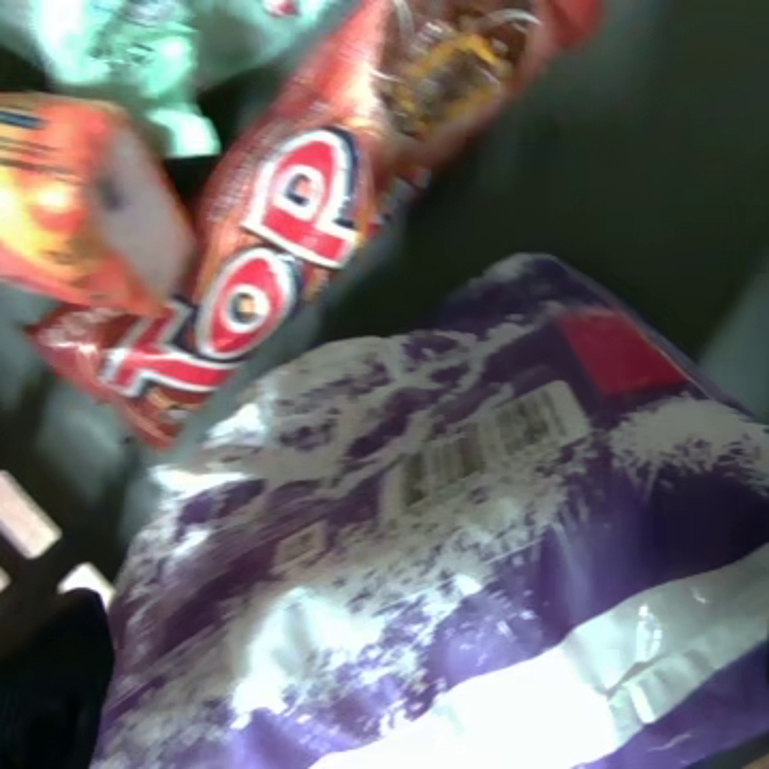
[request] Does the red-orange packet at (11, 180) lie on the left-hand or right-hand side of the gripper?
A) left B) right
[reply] A)
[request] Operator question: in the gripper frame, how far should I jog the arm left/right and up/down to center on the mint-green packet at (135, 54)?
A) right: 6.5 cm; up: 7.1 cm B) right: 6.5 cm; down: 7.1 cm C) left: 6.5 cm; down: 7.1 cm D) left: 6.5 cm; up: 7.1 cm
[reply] D)
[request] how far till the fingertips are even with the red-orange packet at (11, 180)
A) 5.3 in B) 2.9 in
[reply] B)
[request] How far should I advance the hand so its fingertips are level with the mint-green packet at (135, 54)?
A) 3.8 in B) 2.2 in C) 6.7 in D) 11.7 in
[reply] A)
